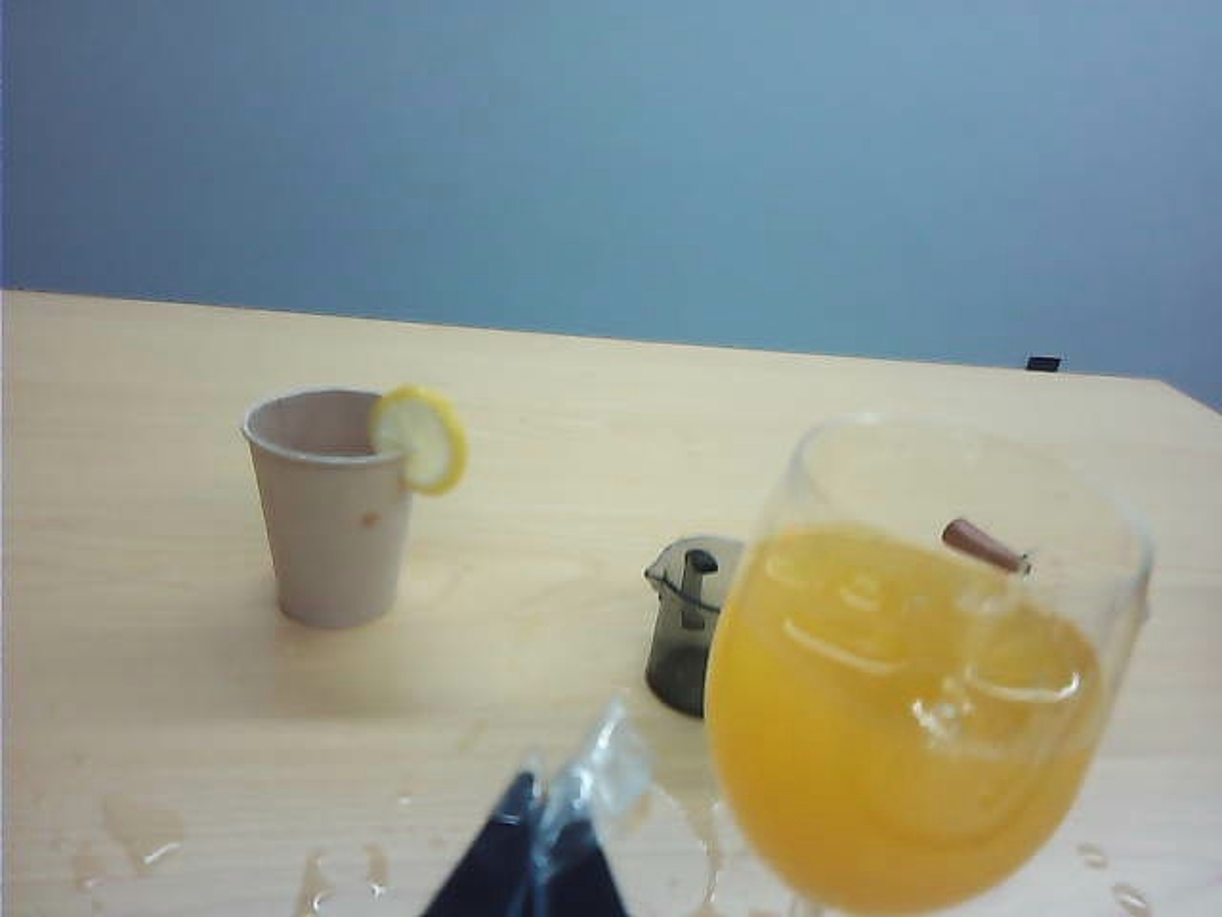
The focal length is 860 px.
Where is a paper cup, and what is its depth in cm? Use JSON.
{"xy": [337, 501], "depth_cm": 36.1}
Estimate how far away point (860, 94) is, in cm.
183.2
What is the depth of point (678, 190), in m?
1.832
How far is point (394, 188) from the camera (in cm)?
169.3
